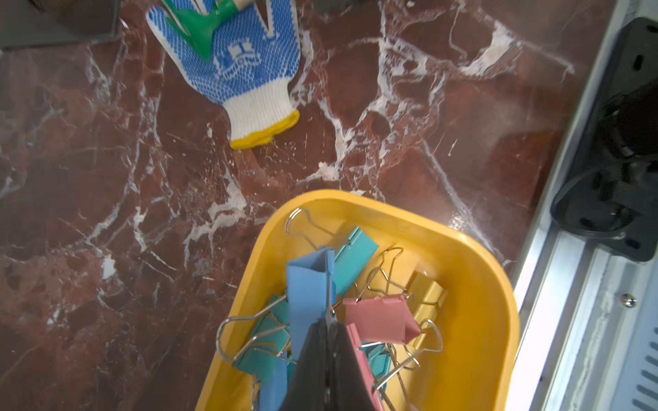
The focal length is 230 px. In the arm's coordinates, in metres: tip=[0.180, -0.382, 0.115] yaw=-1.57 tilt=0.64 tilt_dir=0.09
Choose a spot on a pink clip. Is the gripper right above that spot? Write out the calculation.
Pink clip: pixel (377, 316)
Spot straight below the gripper: (335, 290)
Error right in the image ≈ 0.028 m
Error up in the image ≈ -0.009 m
Image right, in the arm's axes = (cos(yaw), sin(yaw)) = (cos(-1.57), sin(-1.57)) = (0.001, -1.000)
Image up, in the arm's axes = (-sin(yaw), cos(yaw)) = (1.000, 0.001)
Move = error right * image right + error up * image up = 0.028 * (0.001, -1.000) + (-0.009) * (1.000, 0.001) = (-0.009, -0.028) m
New position = tip + move = (0.180, -0.382) + (-0.009, -0.028) = (0.171, -0.410) m
Distance to move = sqrt((-0.009)^2 + (-0.028)^2) = 0.029 m
Lined up (within 0.02 m)? 0.029 >= 0.02, so no
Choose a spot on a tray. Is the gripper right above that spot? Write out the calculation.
Tray: pixel (491, 284)
Spot straight below the gripper: (335, 290)
Error right in the image ≈ 0.098 m
Error up in the image ≈ 0.011 m
Image right, in the arm's axes = (cos(yaw), sin(yaw)) = (cos(-1.57), sin(-1.57)) = (0.001, -1.000)
Image up, in the arm's axes = (-sin(yaw), cos(yaw)) = (1.000, 0.001)
Move = error right * image right + error up * image up = 0.098 * (0.001, -1.000) + 0.011 * (1.000, 0.001) = (0.011, -0.098) m
New position = tip + move = (0.180, -0.382) + (0.011, -0.098) = (0.191, -0.480) m
Distance to move = sqrt(0.011^2 + (-0.098)^2) = 0.099 m
Lined up (within 0.02 m)? 0.099 >= 0.02, so no
